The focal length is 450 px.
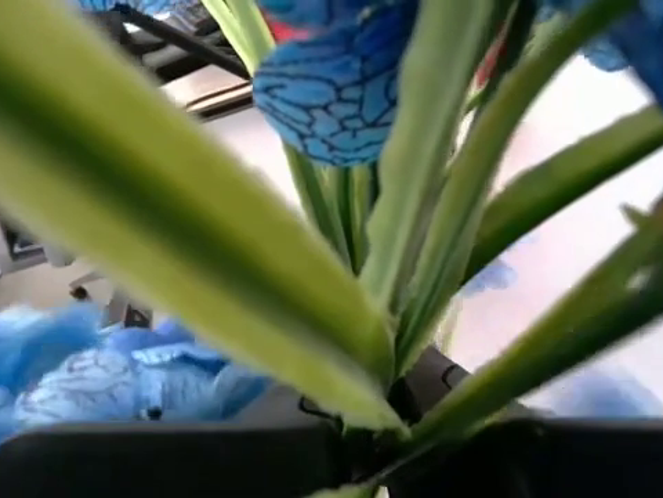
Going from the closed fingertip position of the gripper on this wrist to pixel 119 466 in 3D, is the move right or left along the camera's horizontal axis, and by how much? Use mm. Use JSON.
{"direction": "left", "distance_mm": 23}

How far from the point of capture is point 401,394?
0.07 metres

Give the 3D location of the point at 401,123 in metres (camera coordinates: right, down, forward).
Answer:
(0.012, -0.021, 0.077)

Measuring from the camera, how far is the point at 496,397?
63mm

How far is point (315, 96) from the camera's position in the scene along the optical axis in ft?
0.25

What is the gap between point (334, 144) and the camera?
0.08 m

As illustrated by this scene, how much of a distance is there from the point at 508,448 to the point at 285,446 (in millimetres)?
20

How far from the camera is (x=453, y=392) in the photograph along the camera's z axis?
0.213 ft

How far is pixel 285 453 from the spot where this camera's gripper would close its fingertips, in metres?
0.08

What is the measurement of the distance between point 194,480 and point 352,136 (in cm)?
6.1

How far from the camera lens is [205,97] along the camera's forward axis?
0.85 m

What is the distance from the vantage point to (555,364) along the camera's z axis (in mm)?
69

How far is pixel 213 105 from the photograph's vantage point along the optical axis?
2.707ft

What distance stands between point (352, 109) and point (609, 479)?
6.2cm

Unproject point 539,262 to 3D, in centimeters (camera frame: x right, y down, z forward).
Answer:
(19.7, 1.2, 42.8)

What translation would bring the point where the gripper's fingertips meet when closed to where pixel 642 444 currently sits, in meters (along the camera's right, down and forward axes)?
(0.018, -0.004, -0.074)

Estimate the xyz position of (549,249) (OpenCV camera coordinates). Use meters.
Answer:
(0.209, 0.001, 0.435)

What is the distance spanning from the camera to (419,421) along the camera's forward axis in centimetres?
6.3

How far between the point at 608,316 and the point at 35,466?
7.2 centimetres
